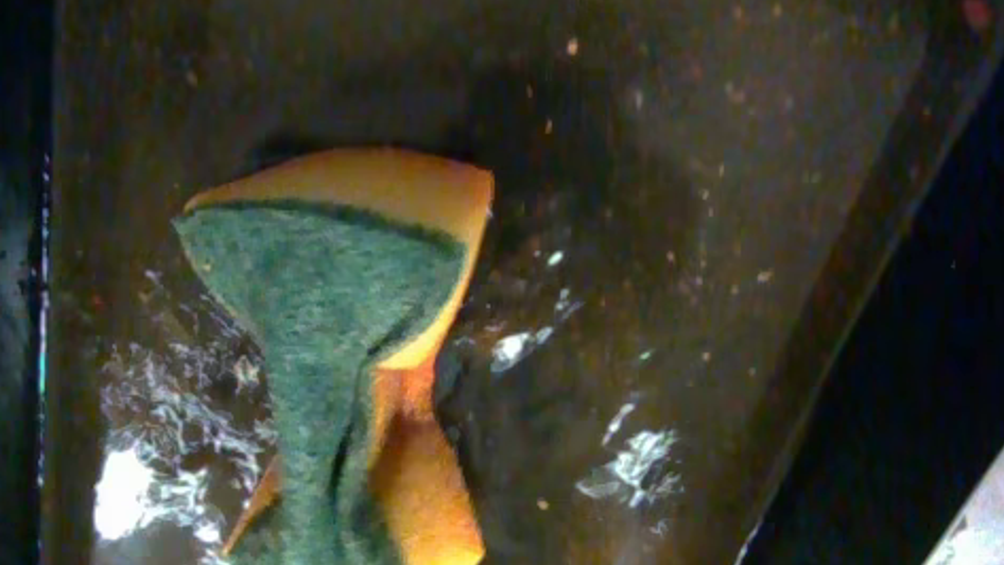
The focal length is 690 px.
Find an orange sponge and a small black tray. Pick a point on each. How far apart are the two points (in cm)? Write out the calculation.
Orange sponge: at (355, 383), depth ≈ 12.5 cm
Small black tray: at (722, 232), depth ≈ 13.8 cm
Gap in the image plane ≈ 7.7 cm
Depth gap = 13.8 − 12.5 = 1.3 cm
Distance = √(gap in the image plane² + depth gap²) = √(7.7² + 1.3²) = 7.8 cm
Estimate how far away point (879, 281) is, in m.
0.137
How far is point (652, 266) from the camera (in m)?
0.141
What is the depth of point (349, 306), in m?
0.117
